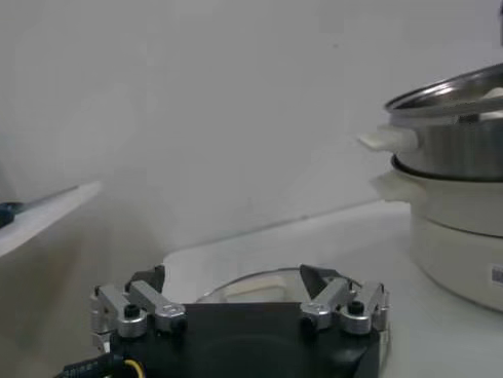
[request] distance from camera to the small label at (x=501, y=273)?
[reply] Around 31.1 cm
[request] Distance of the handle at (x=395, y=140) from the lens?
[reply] Around 35.9 cm
